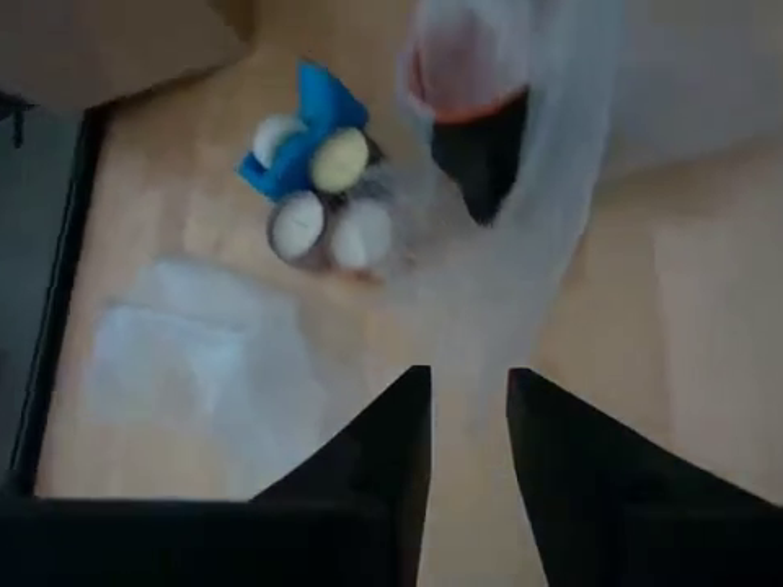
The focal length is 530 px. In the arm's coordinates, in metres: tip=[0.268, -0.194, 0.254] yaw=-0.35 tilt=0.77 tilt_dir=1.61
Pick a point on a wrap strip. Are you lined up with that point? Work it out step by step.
Wrap strip: pixel (472, 362)
Spot straight below the gripper: (577, 456)
Error right in the picture ≈ -0.067 m
Error up in the picture ≈ 0.066 m
Picture right, in the arm's axes = (cos(yaw), sin(yaw)) = (cos(-0.35), sin(-0.35)) = (0.939, -0.343)
Picture up, in the arm's axes = (-sin(yaw), cos(yaw)) = (0.343, 0.939)
Move = error right * picture right + error up * picture up = -0.067 * (0.939, -0.343) + 0.066 * (0.343, 0.939) = (-0.040, 0.085) m
Goal = tip + move = (0.268, -0.194) + (-0.040, 0.085) = (0.228, -0.109) m
Length of the move = sqrt((-0.040)^2 + 0.085^2) = 0.094 m
Lined up (within 0.02 m)? 0.094 >= 0.02, so no
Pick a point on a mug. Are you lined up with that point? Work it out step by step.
Mug: pixel (460, 82)
Spot straight below the gripper: (577, 456)
Error right in the picture ≈ -0.036 m
Error up in the picture ≈ 0.217 m
Picture right, in the arm's axes = (cos(yaw), sin(yaw)) = (cos(-0.35), sin(-0.35)) = (0.939, -0.343)
Picture up, in the arm's axes = (-sin(yaw), cos(yaw)) = (0.343, 0.939)
Move = error right * picture right + error up * picture up = -0.036 * (0.939, -0.343) + 0.217 * (0.343, 0.939) = (0.041, 0.216) m
Goal = tip + move = (0.268, -0.194) + (0.041, 0.216) = (0.309, 0.022) m
Length of the move = sqrt(0.041^2 + 0.216^2) = 0.220 m
Lined up (within 0.02 m)? 0.220 >= 0.02, so no
